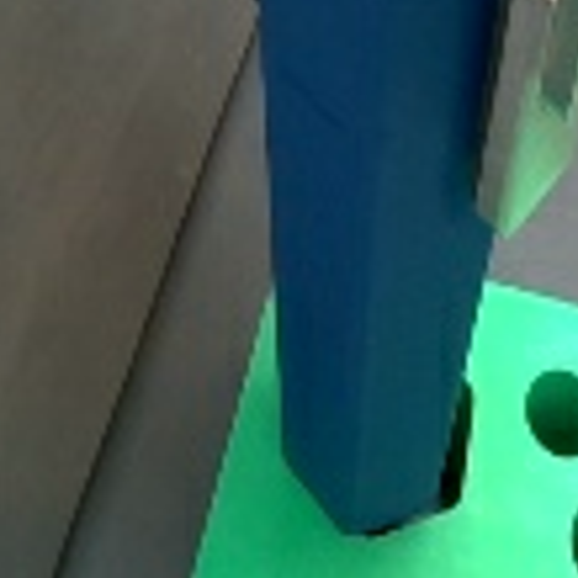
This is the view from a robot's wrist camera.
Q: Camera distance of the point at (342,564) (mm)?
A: 230 mm from the camera.
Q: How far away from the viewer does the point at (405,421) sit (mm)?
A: It's roughly 189 mm from the lens.
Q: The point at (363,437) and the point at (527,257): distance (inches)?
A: 6.5 in or so.
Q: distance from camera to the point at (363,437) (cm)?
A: It's roughly 18.6 cm from the lens.
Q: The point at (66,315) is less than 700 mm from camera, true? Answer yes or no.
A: yes
